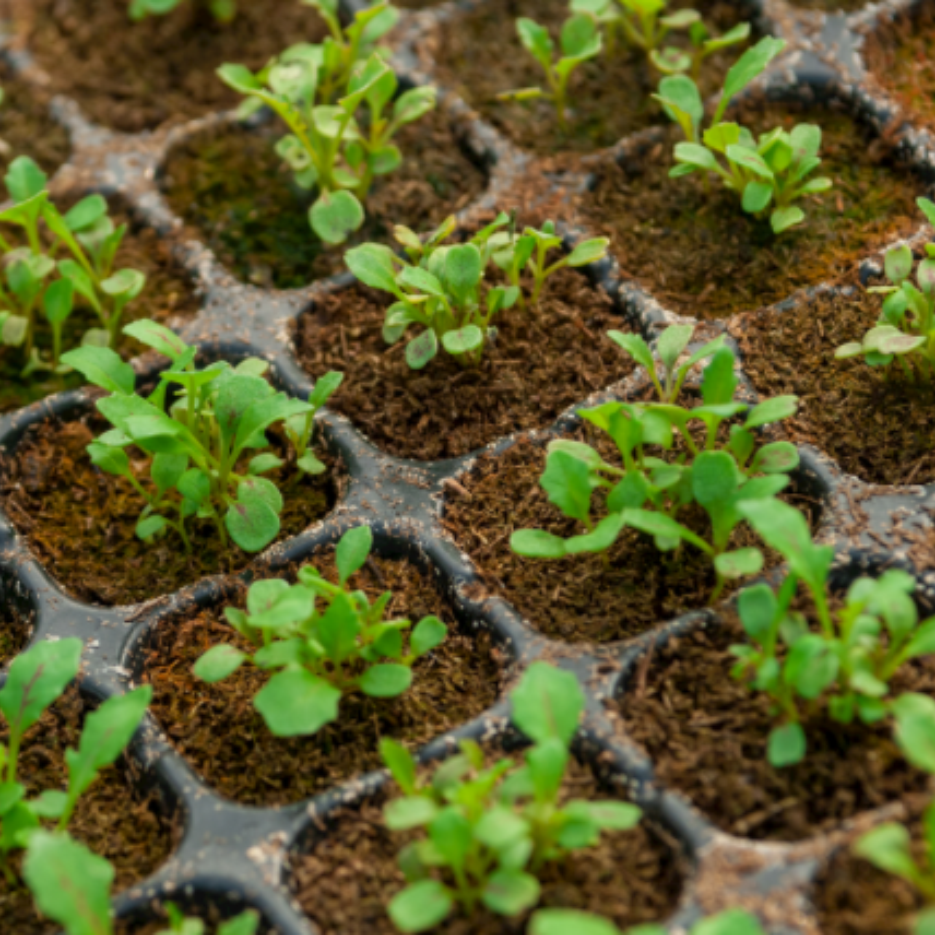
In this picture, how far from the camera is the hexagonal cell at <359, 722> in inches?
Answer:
That's 10.5 inches.
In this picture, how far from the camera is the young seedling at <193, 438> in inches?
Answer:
It's 10.9 inches away.
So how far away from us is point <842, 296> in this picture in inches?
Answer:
The depth is 11.6 inches.
